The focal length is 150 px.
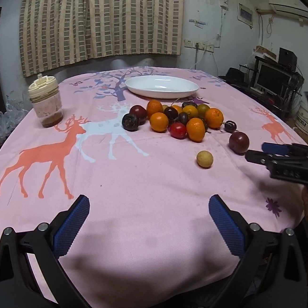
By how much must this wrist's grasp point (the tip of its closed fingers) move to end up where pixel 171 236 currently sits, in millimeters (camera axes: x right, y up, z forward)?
(23, -47, 2)

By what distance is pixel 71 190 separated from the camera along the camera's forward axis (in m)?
0.173

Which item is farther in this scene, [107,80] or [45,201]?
[107,80]

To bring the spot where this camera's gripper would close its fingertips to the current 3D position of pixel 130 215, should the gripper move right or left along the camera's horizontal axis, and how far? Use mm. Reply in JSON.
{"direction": "left", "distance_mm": 21}

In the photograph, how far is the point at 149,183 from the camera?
0.618 ft

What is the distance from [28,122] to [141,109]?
1.143 feet

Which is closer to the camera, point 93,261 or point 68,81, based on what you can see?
point 93,261

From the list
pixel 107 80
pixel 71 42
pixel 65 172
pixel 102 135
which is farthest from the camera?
pixel 71 42

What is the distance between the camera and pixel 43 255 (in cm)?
3.9

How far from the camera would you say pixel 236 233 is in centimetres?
6.5

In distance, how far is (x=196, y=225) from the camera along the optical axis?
14.1cm

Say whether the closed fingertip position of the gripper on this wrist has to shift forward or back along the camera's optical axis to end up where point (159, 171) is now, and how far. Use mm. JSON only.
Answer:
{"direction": "forward", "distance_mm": 76}

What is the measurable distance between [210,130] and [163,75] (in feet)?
1.794

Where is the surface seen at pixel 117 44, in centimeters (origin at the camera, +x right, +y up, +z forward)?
(-29.2, 91.8, 93.1)

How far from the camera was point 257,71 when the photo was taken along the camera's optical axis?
3.812 ft

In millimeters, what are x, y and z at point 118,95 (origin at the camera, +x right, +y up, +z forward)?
(-112, 190, 433)

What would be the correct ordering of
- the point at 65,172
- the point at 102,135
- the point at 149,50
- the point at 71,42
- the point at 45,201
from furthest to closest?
the point at 149,50, the point at 71,42, the point at 102,135, the point at 65,172, the point at 45,201

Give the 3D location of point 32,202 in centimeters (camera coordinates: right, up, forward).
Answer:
(-17.3, -7.0, 14.6)

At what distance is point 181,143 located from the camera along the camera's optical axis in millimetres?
257

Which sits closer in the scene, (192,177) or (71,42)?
(192,177)

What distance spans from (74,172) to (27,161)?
0.122m

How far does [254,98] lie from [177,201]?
49.94 inches

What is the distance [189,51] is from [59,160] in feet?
4.752

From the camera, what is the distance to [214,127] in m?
0.302

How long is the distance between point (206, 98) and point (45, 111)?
0.485m

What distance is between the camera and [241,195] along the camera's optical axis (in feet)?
0.554

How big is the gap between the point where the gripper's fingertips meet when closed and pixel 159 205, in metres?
0.042
